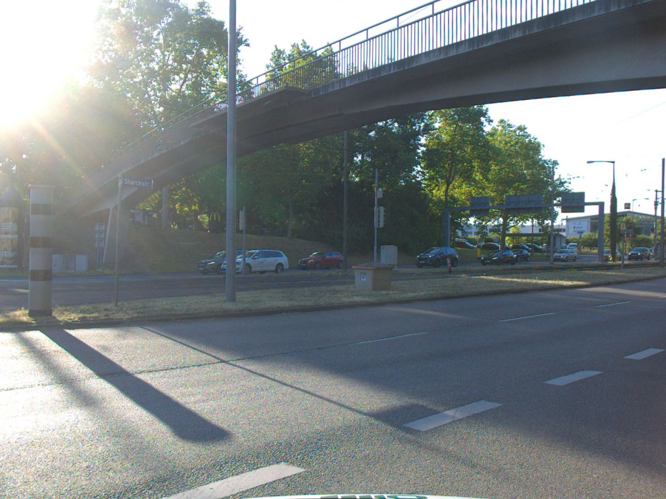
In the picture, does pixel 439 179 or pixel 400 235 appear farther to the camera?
pixel 439 179

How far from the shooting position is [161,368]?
8.58 meters

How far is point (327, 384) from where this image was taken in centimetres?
775

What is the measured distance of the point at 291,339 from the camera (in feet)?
37.0

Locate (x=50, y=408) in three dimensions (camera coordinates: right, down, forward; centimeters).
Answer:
(-268, 144, 642)

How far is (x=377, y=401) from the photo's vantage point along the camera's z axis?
688 cm

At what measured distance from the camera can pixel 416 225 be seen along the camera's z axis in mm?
77807

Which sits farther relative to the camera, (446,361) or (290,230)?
(290,230)

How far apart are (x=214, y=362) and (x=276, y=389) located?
6.63 feet

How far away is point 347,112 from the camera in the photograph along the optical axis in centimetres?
2314

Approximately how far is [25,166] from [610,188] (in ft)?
183

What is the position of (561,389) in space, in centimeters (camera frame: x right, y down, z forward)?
(265, 154, 777)

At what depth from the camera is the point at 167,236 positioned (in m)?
57.7

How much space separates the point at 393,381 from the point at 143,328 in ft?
19.6

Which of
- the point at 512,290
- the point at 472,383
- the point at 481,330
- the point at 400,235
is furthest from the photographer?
the point at 400,235

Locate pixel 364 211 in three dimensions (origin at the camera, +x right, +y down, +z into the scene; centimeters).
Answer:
(330, -376, 7033)

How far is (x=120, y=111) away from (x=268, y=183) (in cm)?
1452

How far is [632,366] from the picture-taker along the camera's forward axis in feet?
31.0

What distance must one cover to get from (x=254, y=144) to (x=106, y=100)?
2485 centimetres

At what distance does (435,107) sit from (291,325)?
10111mm

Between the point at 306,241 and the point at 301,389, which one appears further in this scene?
the point at 306,241

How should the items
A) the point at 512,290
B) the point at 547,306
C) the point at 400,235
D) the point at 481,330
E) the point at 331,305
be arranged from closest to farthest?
the point at 481,330
the point at 331,305
the point at 547,306
the point at 512,290
the point at 400,235

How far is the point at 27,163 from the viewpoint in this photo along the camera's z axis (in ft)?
184
